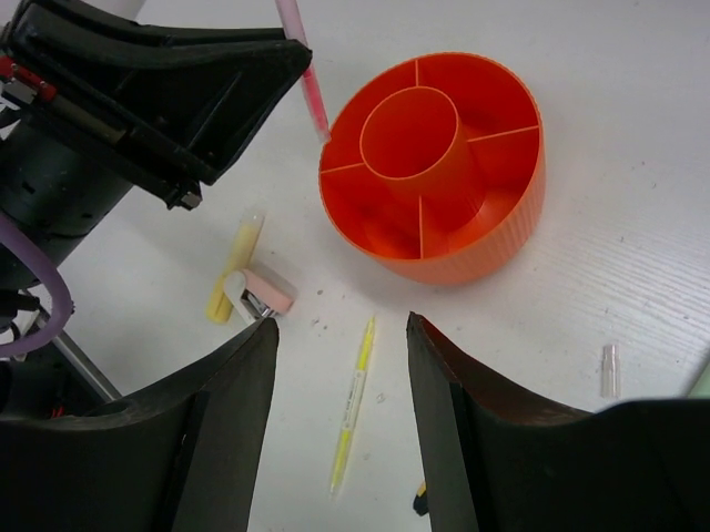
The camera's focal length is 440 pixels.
Query: What is the distance between the camera and the spot at pixel [163, 360] (meters)? Tell me briefly.
Result: The camera is 0.45 meters from the spot at pixel [163, 360].
Query: is the spot at pixel [551, 17] closer than 0.15 meters to the camera
(Y/N)
Result: N.
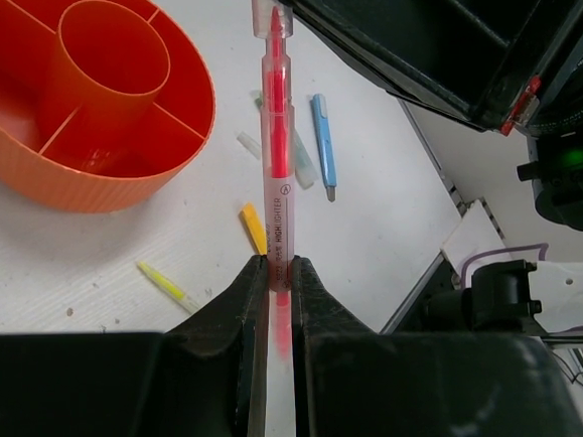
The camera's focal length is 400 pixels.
Query: What is the distance between the camera and the organiser seen at [76, 189] (meters)? Tell me briefly.
Result: The camera is 0.24 meters from the organiser seen at [76, 189].
Query: is the pink highlighter pen seen at [277, 155] closer than 0.06 meters to the camera
(Y/N)
Result: N.
